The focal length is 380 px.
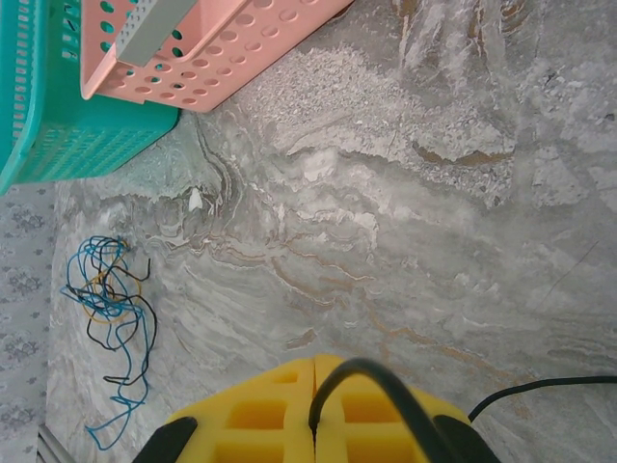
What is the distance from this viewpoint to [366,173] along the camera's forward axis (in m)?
0.174

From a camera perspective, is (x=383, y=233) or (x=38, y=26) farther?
(x=38, y=26)

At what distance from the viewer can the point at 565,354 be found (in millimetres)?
115

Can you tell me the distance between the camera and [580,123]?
11.5 centimetres

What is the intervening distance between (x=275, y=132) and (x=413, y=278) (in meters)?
0.122

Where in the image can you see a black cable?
(386,381)

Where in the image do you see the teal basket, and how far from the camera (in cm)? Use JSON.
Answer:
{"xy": [58, 146], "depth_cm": 28.0}

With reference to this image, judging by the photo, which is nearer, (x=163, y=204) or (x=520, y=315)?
(x=520, y=315)

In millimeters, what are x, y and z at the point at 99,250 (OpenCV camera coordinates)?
(-257, 22, 457)

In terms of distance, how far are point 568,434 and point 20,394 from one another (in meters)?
0.832

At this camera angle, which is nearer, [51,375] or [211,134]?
[211,134]

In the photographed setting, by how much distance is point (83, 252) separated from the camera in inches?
20.02

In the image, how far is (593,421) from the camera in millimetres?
109

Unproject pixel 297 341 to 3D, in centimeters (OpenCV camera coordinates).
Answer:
(-0.7, 5.9, 20.1)

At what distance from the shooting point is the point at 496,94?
0.134m

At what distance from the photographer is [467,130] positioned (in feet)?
0.461

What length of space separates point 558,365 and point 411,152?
92 mm

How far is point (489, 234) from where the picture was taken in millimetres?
133

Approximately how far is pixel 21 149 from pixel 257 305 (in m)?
0.192
